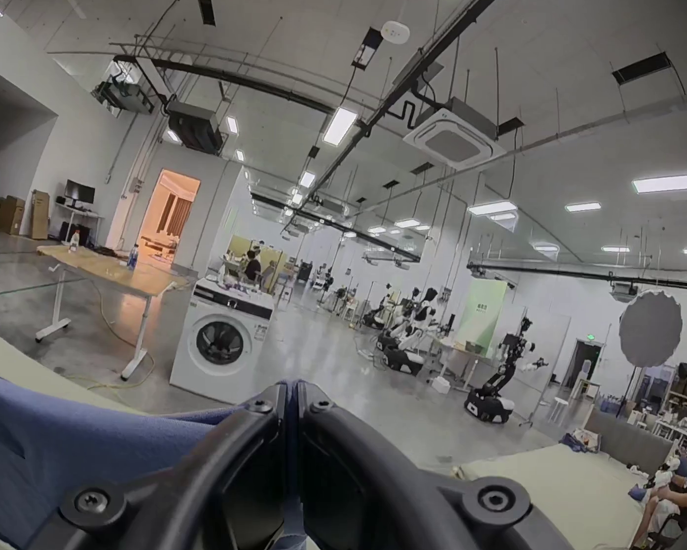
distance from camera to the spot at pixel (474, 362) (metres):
4.73
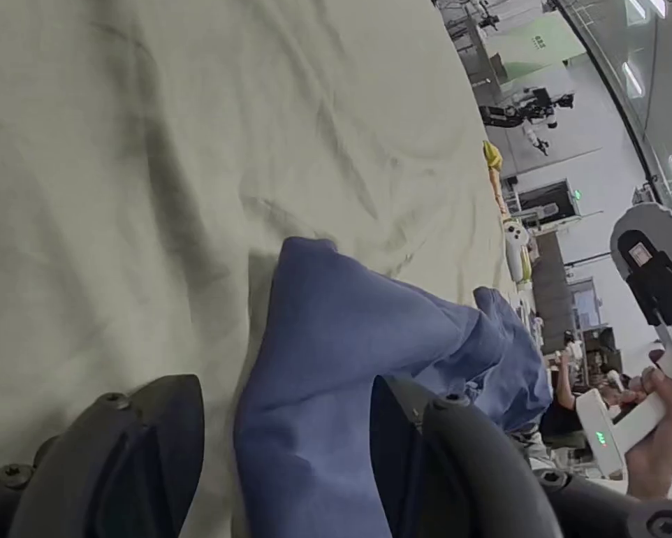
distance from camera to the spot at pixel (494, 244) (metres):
0.72
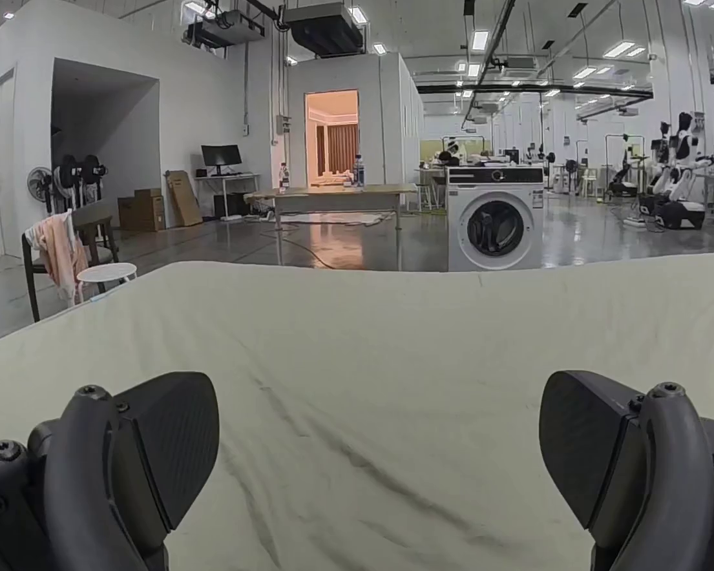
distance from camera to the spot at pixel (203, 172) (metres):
5.74
